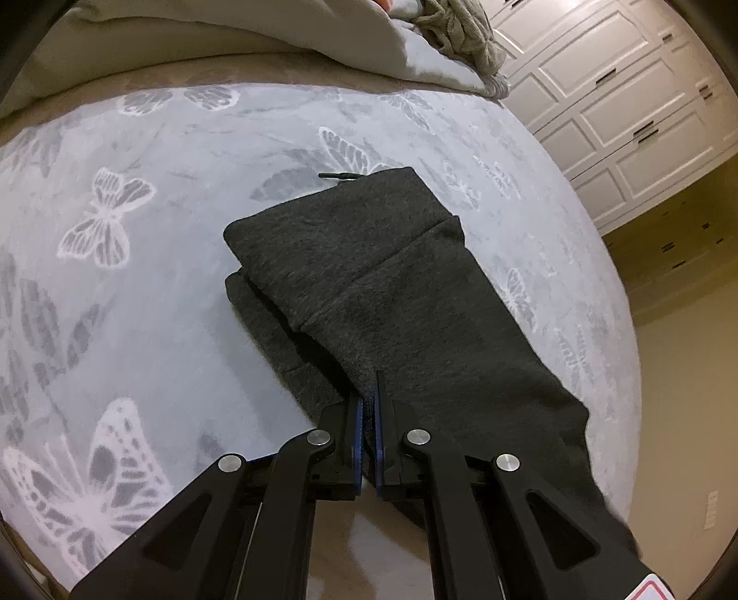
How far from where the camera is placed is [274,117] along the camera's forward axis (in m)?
0.187

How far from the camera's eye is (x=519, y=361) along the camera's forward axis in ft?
0.649

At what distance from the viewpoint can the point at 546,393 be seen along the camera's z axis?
207 millimetres

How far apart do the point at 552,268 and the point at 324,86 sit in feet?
1.376

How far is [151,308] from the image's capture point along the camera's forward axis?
10.3cm

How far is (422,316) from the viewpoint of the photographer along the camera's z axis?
0.520ft

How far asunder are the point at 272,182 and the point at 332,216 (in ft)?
0.209

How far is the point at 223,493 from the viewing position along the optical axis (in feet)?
0.169

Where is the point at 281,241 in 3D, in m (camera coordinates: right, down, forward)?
(-0.037, -0.029, 0.114)

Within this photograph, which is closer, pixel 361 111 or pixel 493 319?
pixel 493 319

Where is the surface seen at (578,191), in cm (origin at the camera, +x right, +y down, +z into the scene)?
(145.5, -82.9, 147.5)

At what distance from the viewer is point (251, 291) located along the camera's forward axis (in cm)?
11.8

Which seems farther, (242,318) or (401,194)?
(401,194)

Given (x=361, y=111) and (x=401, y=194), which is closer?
(x=401, y=194)

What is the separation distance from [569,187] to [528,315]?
116.3 cm

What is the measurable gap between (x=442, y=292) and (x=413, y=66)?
440 millimetres

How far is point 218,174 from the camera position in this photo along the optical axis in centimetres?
14.4
